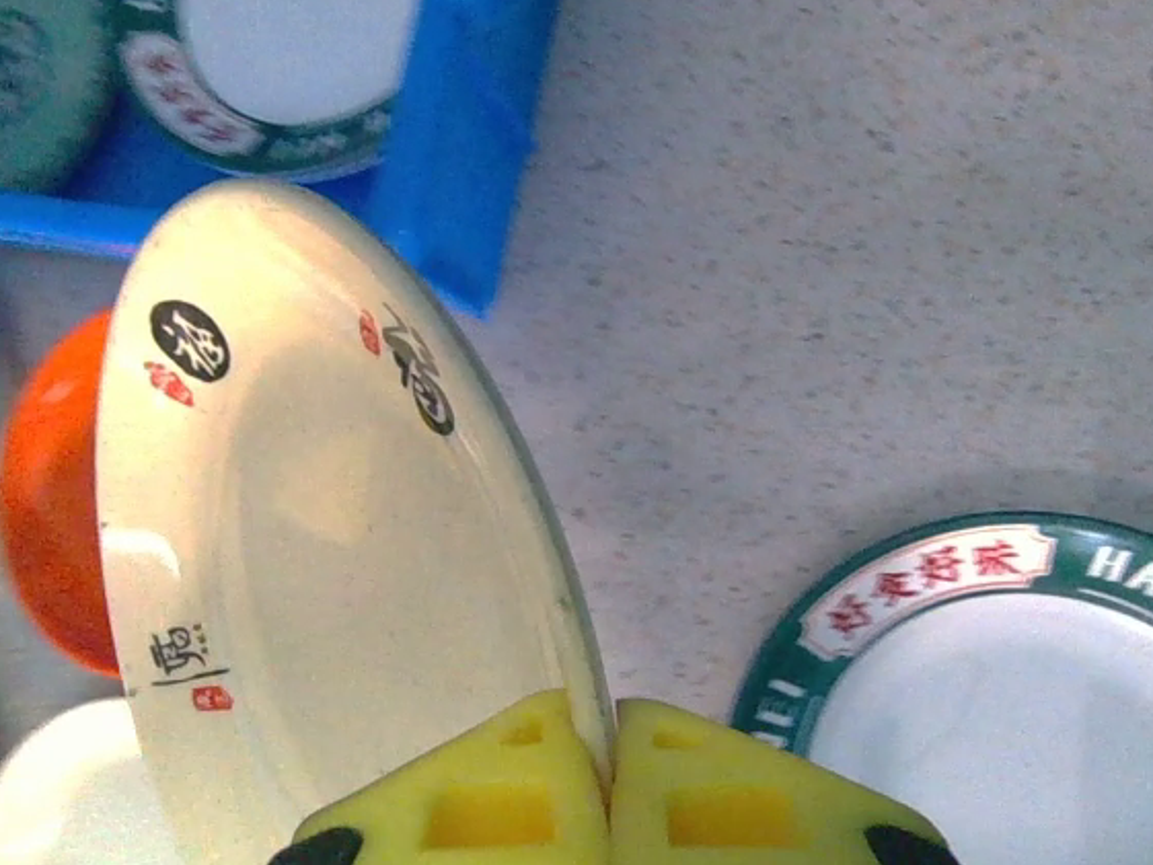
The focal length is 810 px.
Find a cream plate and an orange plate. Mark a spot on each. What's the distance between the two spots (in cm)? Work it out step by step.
Cream plate: at (338, 572), depth ≈ 15.4 cm
Orange plate: at (46, 473), depth ≈ 33.5 cm
Offset across the image ≈ 18.3 cm
Depth offset = 33.5 - 15.4 = 18.1 cm
Straight-line distance = √(offset across the image² + depth offset²) = √(18.3² + 18.1²) = 25.7 cm
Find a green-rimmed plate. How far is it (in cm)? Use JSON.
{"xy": [1028, 674], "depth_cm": 24.3}
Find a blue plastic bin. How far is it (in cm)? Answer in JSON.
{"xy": [438, 198], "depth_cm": 22.3}
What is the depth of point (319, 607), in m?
0.159
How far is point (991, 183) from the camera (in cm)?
26.3
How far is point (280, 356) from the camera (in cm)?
14.0
